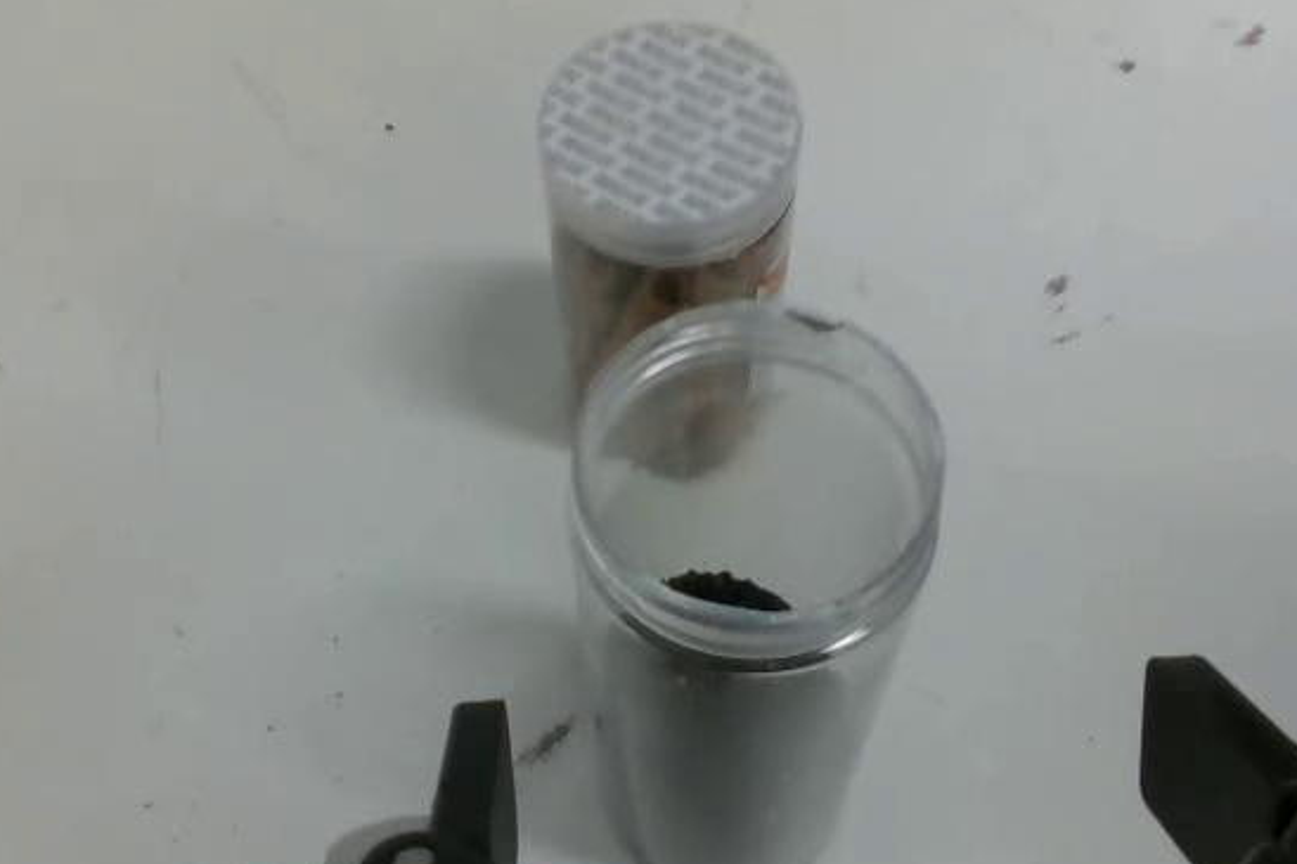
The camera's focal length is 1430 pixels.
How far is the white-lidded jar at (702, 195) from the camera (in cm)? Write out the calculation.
True size ~ 5.9 cm
Opposite edges: (550, 214), (797, 184)
Size in the image = sqrt((797 - 550)**2 + (214 - 184)**2) = 249 px
Distance = focal length * true size / size in the image = 1430 * 5.9 / 249 = 33.9 cm
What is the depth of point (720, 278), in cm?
35.2
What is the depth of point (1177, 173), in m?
0.475
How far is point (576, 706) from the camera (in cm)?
40.3
